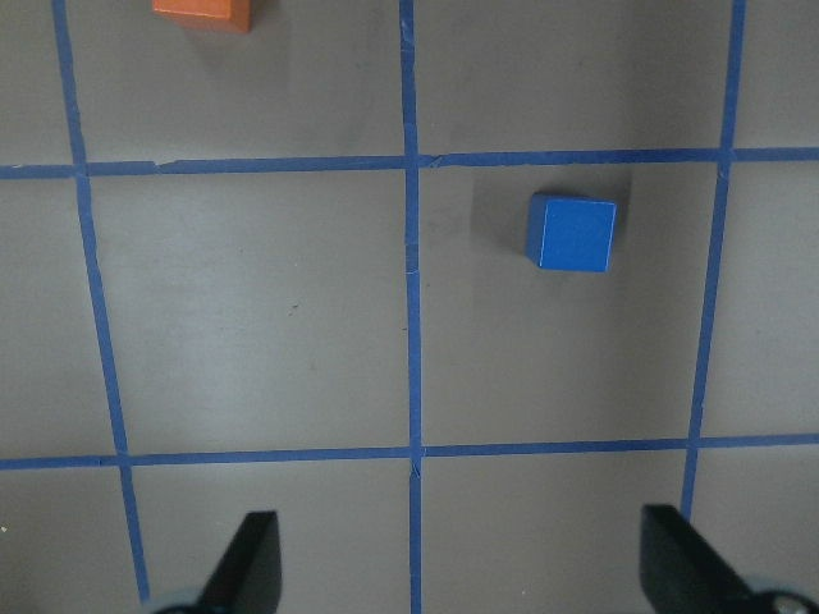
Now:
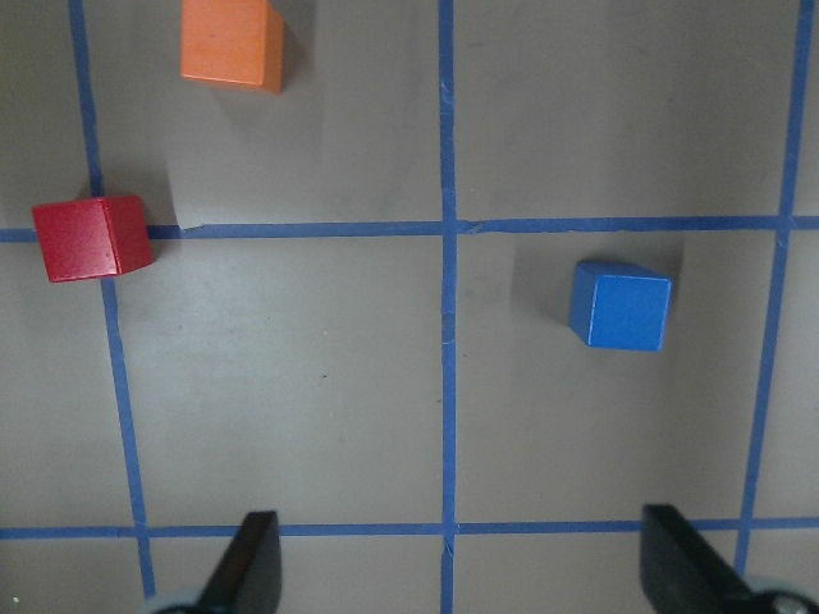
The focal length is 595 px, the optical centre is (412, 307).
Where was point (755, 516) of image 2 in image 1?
[703, 435]
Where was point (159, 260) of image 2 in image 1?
[135, 195]
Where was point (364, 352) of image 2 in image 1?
[333, 283]
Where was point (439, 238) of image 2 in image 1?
[402, 172]
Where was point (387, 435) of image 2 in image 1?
[356, 363]
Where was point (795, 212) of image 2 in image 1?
[735, 145]
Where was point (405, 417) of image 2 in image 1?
[373, 345]
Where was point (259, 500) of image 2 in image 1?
[235, 428]
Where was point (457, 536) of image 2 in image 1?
[424, 459]
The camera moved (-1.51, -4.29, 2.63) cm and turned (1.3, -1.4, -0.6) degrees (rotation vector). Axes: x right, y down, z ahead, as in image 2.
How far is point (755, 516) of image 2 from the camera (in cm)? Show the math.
Match in image 1: (703, 435)
Lens distortion: small
Corrected for the turn = (703, 435) rotated by (-1.3, 1.4, 0.6) degrees = (721, 454)
Parallax in y = 454 − 516 = -62 px
Pixels from centre = 454 − 307 = 147 px
Depth = (focal length × move down − pixels from centre × move ahead) / parallax = (595 × (-4.29) − 147 × 2.63) / (-62) = (-2552.55 − 386.61) / (-62) = -2939.16 / (-62) = 47.4 cm
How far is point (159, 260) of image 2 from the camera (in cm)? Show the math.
Match in image 1: (135, 195)
Lens distortion: small
Corrected for the turn = (135, 195) rotated by (-1.3, 1.4, 0.6) degrees = (155, 207)
Parallax in y = 207 − 260 = -53 px
Pixels from centre = 207 − 307 = -100 px
Depth = (focal length × move down − pixels from centre × move ahead) / parallax = (595 × (-4.29) − (-100) × 2.63) / (-53) = (-2552.55 − (-263)) / (-53) = -2289.55 / (-53) = 43.2 cm
